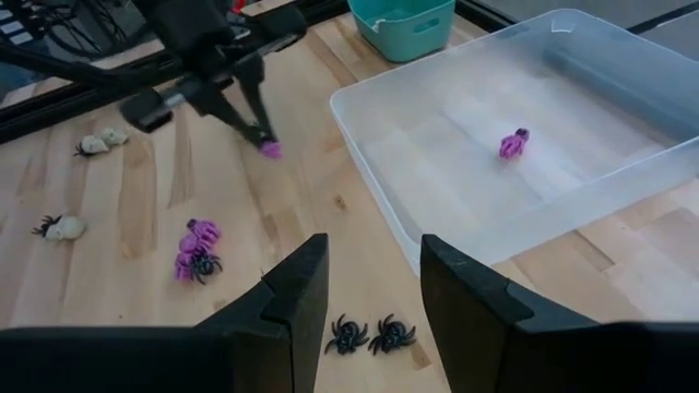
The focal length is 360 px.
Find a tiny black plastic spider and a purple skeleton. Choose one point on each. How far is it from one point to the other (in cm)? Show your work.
Tiny black plastic spider: at (204, 261), depth ≈ 29.5 cm
Purple skeleton: at (513, 142), depth ≈ 31.0 cm
Offset across the image ≈ 28.3 cm
Depth offset = 31.0 - 29.5 = 1.5 cm
Distance = √(offset across the image² + depth offset²) = √(28.3² + 1.5²) = 28.3 cm
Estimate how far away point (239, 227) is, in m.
0.326
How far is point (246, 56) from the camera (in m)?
0.319
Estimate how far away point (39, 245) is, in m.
0.364
